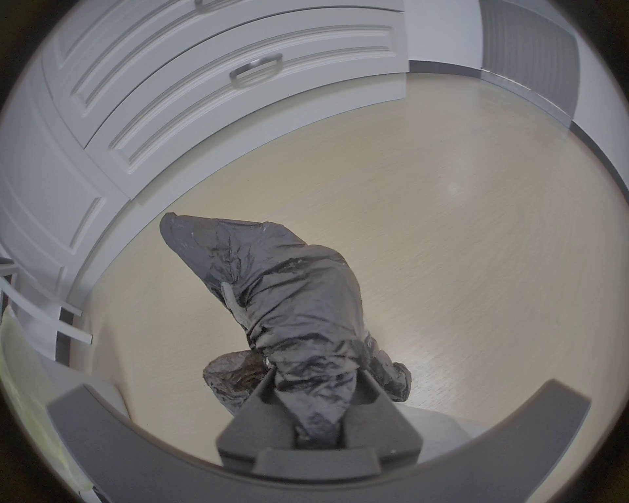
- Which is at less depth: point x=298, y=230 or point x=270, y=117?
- point x=298, y=230
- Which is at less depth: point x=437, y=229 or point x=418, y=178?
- point x=437, y=229
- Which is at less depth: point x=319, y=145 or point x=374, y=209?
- point x=374, y=209
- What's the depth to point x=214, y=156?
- 32.4 centimetres
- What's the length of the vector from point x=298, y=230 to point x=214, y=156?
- 32.3 centimetres
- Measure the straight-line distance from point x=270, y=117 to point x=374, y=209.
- 33.0 centimetres
